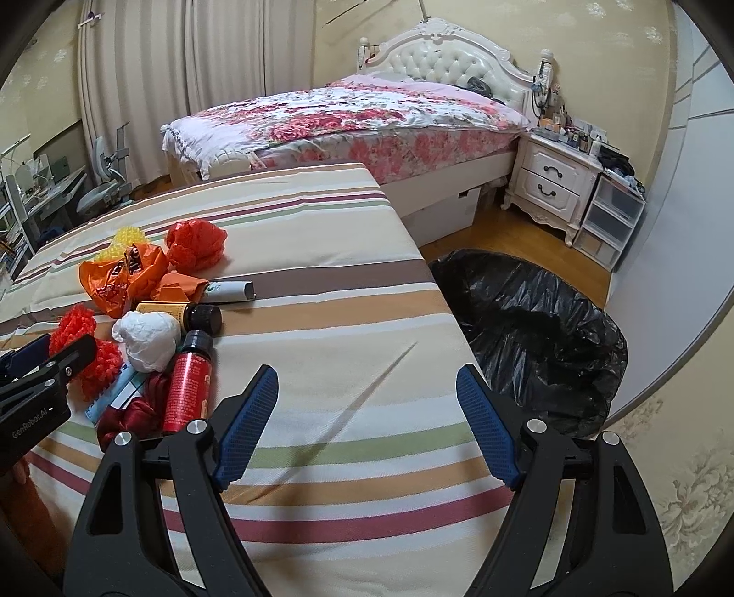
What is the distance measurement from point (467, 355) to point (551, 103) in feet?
6.843

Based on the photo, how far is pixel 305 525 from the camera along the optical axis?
0.096 meters

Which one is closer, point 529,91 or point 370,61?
point 529,91

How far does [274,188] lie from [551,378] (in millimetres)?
442

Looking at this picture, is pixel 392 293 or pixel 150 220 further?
pixel 150 220

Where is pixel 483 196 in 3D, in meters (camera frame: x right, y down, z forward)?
(0.680, -0.594, 1.479)

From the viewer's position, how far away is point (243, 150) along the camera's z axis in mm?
523

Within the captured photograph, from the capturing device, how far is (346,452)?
0.124 m

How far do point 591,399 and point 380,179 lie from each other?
0.813m

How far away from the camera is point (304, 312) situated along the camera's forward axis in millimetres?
188

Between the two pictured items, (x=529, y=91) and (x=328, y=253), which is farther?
(x=529, y=91)

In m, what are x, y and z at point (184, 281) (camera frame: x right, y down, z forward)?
(-0.137, -0.012, 0.180)

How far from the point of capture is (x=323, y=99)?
1140 mm

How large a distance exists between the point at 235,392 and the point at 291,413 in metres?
0.037

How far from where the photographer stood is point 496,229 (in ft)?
4.792

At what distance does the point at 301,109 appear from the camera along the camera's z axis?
858 mm

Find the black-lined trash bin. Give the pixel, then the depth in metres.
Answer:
(528,331), 0.338 metres

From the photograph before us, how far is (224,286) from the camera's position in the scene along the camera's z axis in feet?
0.609
